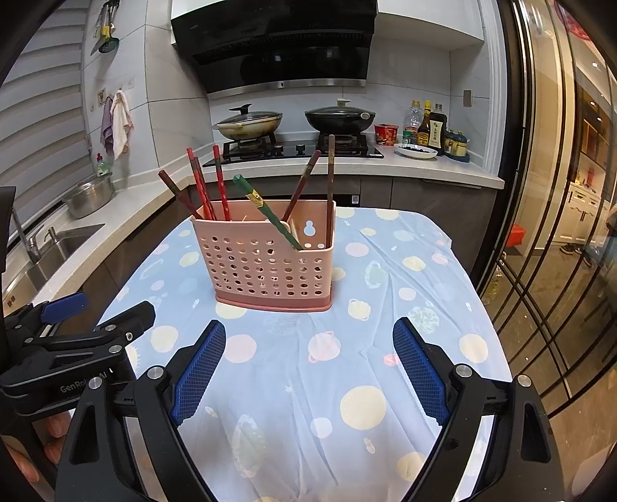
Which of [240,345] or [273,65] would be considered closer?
[240,345]

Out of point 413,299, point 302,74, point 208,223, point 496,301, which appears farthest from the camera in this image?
point 496,301

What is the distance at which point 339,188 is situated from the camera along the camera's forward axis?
849 millimetres

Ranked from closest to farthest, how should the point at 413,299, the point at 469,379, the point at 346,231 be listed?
the point at 469,379 < the point at 413,299 < the point at 346,231

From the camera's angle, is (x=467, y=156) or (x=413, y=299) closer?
(x=413, y=299)

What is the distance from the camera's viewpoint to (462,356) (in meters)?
0.258

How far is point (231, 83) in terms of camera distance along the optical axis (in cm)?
99.7

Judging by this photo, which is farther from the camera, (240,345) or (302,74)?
(302,74)

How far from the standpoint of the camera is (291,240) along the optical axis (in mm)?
269

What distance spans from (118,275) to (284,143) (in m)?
1.011

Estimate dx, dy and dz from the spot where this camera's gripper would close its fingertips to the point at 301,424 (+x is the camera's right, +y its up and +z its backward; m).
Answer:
(-0.010, -0.138, -0.081)

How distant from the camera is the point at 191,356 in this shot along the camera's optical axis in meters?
0.075

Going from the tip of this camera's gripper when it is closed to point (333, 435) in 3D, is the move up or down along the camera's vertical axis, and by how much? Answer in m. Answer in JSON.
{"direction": "down", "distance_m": 0.146}

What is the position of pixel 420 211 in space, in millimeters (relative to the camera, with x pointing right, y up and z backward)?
(442, 194, -871)

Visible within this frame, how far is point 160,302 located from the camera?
0.355m

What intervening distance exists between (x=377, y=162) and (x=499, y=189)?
0.567m

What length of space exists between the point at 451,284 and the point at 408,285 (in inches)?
3.42

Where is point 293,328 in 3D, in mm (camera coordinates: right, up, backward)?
(-23, -94, -318)

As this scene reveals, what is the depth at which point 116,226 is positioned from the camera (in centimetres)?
49.6

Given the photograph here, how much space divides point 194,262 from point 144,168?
2.397 feet

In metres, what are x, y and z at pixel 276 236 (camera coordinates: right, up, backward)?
(-0.039, 0.027, -0.274)

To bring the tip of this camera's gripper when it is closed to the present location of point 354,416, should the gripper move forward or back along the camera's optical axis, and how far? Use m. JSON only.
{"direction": "forward", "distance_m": 0.086}

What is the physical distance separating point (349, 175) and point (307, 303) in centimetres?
61.6

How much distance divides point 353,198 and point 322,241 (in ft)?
1.928

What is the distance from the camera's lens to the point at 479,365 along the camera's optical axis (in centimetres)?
24.2

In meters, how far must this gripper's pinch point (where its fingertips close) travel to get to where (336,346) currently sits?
0.182

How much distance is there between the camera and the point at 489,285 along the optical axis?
1064 millimetres
